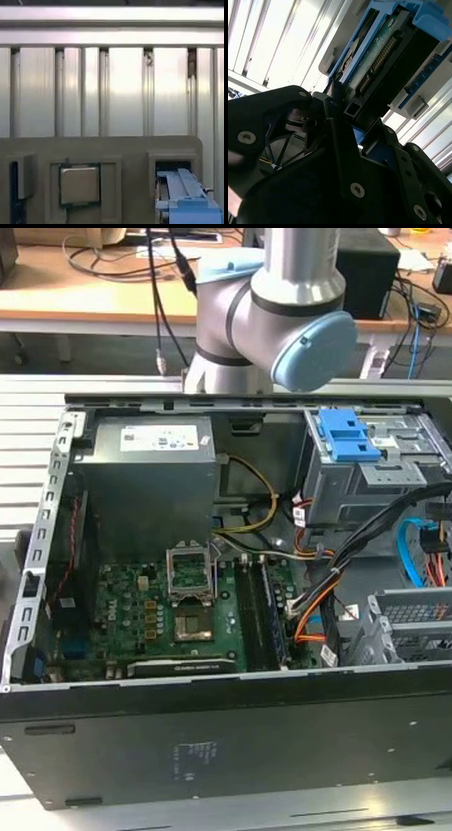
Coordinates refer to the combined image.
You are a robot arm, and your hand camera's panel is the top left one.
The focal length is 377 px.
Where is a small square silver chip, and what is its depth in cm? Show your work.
Pixel: (78, 183)
Endpoints: (79, 165), (79, 205)
Span in the image = 205 - 165 = 40 px
Real span ≈ 3.4 cm
Distance = focal length * real span / span in the image = 377 * 3.4 / 40 = 32.0 cm
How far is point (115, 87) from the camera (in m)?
0.340
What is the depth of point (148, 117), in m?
0.342
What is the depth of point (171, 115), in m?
0.341
